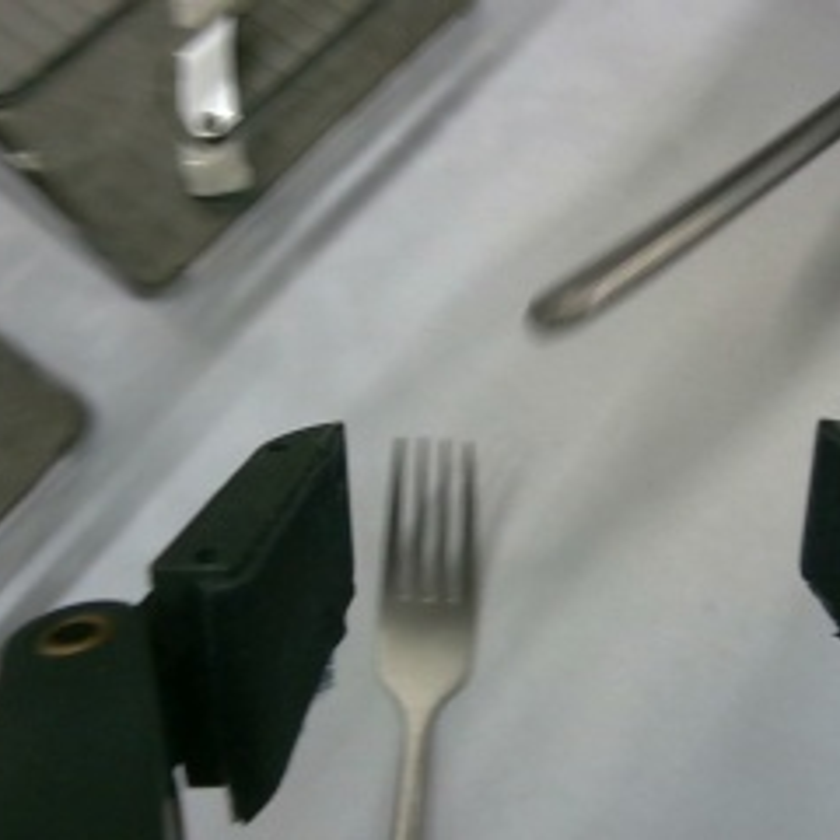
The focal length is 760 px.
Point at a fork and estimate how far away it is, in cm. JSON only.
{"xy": [425, 621], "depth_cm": 18.6}
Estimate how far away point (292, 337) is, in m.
0.209
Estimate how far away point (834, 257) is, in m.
0.224
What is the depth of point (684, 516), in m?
0.198
